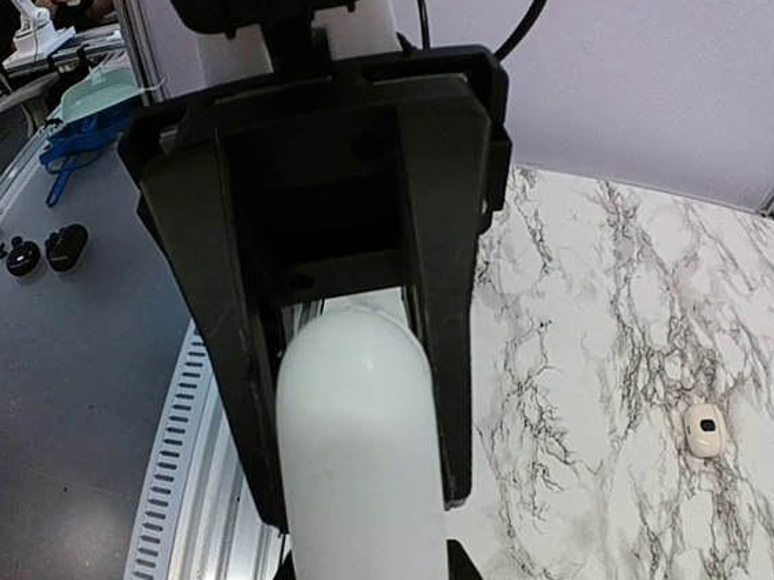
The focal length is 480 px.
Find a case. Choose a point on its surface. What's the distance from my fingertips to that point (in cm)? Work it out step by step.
Where the fingertips would meet: at (377, 563), depth ~ 9.4 cm
Case: at (358, 466), depth ~ 6.3 cm
Forward = object depth - fingertip depth = 6.3 - 9.4 = -3.1 cm
Right of the fingertips ~ -0.3 cm
Down from the fingertips ~ -3.2 cm
Distance = sqrt(forward**2 + right**2 + down**2) = sqrt((-3.1)**2 + (-0.3)**2 + (-3.2)**2) = 4.5 cm
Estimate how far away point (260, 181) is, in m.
0.107
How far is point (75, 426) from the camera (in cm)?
38.0
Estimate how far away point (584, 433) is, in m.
0.387
